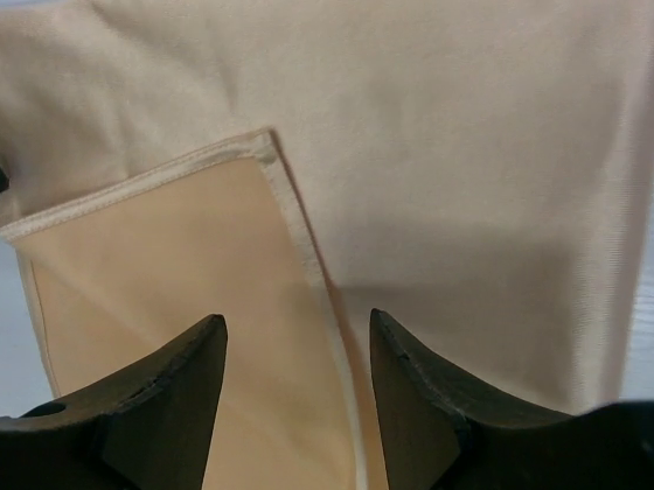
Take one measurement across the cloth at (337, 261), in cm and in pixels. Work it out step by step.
Physical span ≈ 25.8 cm
Edges: (22, 261), (639, 261)
Span in pixels = 639 − 22 = 617 px
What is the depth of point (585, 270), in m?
0.151
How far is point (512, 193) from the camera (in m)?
0.152
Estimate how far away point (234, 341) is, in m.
0.200
